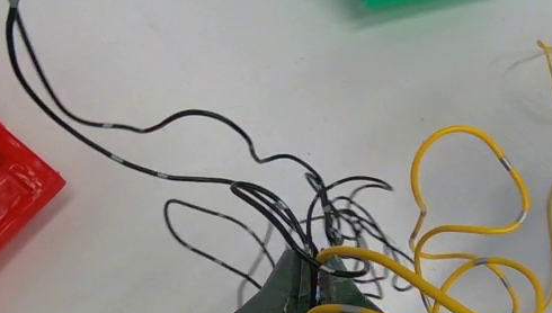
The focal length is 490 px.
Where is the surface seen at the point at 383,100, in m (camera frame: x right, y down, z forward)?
(0.074, -0.038, 0.334)

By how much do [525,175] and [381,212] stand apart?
0.104m

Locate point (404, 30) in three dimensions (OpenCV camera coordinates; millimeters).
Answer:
(94, -91, 357)

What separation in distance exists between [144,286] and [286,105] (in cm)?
14.5

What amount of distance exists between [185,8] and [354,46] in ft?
0.400

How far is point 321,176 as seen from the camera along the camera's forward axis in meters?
0.311

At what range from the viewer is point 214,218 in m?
0.298

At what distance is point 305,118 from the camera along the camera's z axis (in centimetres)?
32.7

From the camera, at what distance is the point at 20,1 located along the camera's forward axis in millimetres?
361

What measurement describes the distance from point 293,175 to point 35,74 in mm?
180

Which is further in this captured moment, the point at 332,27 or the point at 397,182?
the point at 332,27

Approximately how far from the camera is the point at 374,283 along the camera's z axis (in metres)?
0.282

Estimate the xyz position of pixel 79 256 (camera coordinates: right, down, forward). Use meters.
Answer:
(-0.113, 0.058, 0.289)

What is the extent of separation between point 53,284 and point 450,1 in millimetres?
331

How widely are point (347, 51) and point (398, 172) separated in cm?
9.6

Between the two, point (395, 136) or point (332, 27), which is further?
point (332, 27)

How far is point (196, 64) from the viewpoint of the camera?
0.343 m

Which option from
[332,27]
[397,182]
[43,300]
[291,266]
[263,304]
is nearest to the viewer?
[263,304]

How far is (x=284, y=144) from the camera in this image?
31.9 cm

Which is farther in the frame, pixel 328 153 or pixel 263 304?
pixel 328 153

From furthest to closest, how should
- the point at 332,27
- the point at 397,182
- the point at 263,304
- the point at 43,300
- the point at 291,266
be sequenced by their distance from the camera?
the point at 332,27 > the point at 397,182 > the point at 43,300 > the point at 291,266 > the point at 263,304

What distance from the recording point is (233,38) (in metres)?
0.351

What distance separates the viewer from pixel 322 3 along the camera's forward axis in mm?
366
